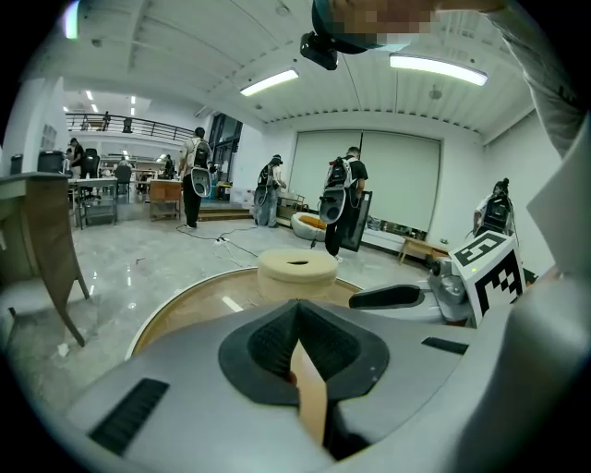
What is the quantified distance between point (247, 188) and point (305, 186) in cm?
181.4

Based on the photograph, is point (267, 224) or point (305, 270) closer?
point (305, 270)

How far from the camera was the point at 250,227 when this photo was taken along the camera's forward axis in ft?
8.000

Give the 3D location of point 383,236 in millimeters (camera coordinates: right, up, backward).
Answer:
(1720, -50, -2480)

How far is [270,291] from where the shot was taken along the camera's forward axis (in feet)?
0.952

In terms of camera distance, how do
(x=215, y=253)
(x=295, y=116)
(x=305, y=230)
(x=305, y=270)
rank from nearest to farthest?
(x=305, y=270)
(x=215, y=253)
(x=305, y=230)
(x=295, y=116)

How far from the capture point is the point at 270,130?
3.704 m

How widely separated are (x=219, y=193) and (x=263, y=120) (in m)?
2.852

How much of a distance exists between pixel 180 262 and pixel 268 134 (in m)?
4.338

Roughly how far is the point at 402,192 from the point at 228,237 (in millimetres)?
3295

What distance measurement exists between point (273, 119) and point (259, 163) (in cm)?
149.0

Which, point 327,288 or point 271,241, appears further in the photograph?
point 271,241

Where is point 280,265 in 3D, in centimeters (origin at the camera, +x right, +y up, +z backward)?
(-3.4, -6.8, -29.0)

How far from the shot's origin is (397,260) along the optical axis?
2196 millimetres

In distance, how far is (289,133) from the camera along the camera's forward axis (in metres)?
3.394

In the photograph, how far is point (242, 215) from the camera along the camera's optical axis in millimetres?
3381

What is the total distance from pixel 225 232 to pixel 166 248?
893 millimetres

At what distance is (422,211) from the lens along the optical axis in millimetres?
2235

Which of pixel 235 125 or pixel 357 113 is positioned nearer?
pixel 357 113

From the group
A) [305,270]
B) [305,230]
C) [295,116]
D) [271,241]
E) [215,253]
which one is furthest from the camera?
[295,116]

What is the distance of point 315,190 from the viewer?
11.269ft

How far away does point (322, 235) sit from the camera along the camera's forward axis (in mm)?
2510

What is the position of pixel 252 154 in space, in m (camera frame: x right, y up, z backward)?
(-1.460, 2.627, -4.157)
